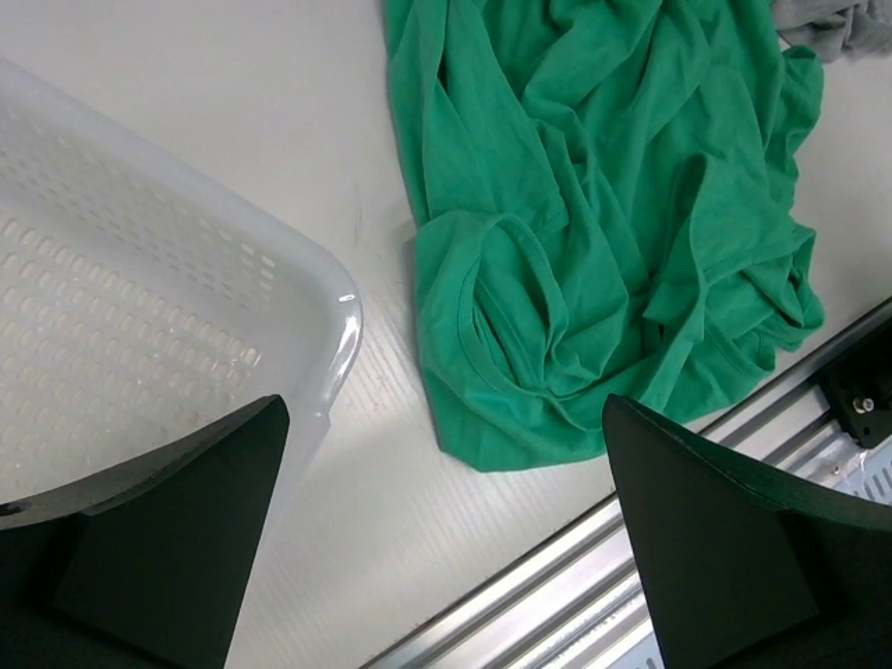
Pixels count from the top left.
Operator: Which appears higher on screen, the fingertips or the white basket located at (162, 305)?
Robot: the white basket located at (162, 305)
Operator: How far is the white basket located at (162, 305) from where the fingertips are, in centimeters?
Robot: 22.7 cm
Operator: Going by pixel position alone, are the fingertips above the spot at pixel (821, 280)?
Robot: no
